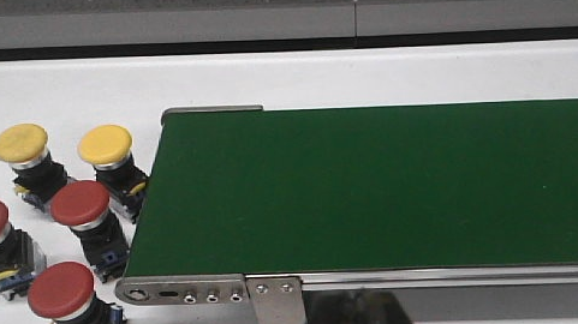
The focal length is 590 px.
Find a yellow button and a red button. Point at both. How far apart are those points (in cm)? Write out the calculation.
Yellow button: at (106, 143), depth ≈ 43.3 cm
Red button: at (64, 287), depth ≈ 35.7 cm
Gap across the image ≈ 9.4 cm
Depth gap = 43.3 - 35.7 = 7.6 cm
Straight-line distance = √(gap across the image² + depth gap²) = √(9.4² + 7.6²) = 12.1 cm
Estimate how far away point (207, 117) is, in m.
0.46
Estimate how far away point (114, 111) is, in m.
0.56
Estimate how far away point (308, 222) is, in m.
0.39
